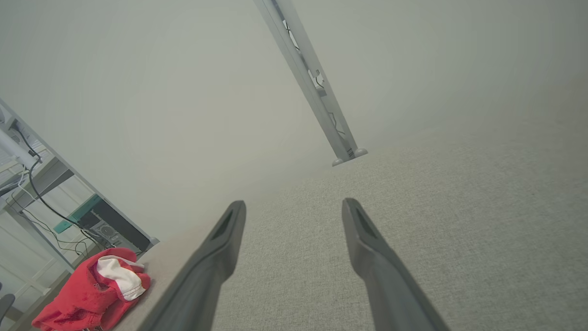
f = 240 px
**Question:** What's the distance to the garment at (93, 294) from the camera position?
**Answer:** It's roughly 35.8cm from the lens.

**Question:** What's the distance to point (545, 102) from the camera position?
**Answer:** It's roughly 30.5cm from the lens.

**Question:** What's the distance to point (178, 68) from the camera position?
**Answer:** It's roughly 68.6cm from the lens.

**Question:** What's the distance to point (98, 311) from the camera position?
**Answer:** It's roughly 35.5cm from the lens.

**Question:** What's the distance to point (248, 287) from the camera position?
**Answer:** It's roughly 28.7cm from the lens.

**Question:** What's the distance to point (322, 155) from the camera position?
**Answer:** It's roughly 75.6cm from the lens.

